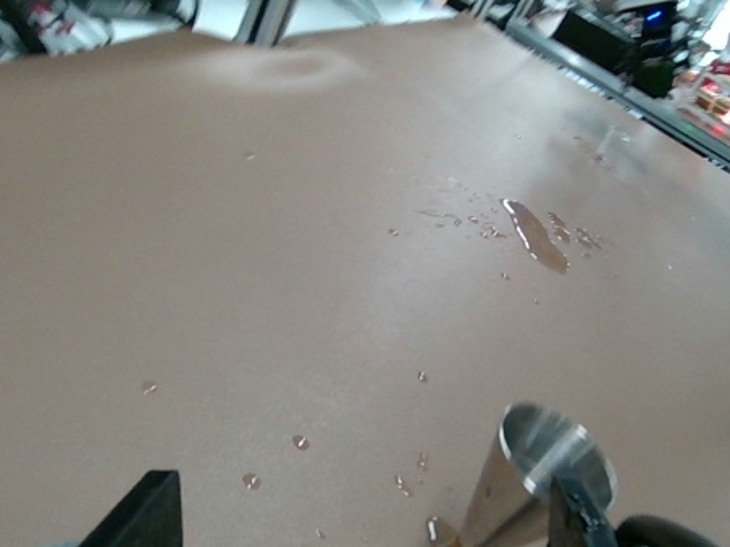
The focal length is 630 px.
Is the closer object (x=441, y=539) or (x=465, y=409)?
(x=441, y=539)

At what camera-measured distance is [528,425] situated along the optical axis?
235mm

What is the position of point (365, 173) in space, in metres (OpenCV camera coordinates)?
(0.001, -0.099, 0.623)

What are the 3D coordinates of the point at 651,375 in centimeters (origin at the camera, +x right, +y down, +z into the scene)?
(26.1, 9.3, 55.3)

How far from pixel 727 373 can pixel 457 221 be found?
0.325 metres

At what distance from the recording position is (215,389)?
1.095 ft

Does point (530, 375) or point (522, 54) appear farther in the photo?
point (522, 54)

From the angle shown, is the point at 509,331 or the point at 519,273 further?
the point at 519,273

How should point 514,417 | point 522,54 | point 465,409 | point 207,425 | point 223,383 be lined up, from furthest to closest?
point 522,54
point 465,409
point 223,383
point 207,425
point 514,417

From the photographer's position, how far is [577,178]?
94.4 cm

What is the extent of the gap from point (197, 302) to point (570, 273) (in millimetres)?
422

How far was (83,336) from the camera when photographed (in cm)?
32.5

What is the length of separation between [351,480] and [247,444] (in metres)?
0.056

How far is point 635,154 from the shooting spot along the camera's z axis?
1.293 metres

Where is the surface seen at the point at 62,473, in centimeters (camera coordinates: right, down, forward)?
(-12.5, 8.3, 26.5)

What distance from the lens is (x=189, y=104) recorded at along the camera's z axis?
0.574m

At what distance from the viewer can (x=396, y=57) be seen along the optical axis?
3.400ft

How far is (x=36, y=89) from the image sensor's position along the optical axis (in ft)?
1.596

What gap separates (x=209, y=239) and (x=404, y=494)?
0.214m

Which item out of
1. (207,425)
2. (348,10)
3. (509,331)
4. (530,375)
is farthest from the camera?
(348,10)

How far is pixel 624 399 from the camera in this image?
49.9cm

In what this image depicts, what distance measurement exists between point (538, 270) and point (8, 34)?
520 millimetres

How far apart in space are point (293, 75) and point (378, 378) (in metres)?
0.478
